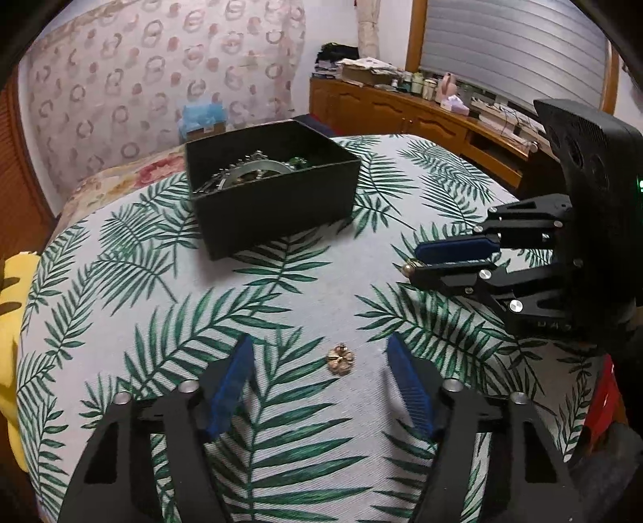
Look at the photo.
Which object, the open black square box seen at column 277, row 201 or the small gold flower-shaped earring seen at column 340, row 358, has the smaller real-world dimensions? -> The small gold flower-shaped earring
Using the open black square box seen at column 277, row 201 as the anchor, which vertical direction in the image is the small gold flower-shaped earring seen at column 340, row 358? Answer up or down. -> Down
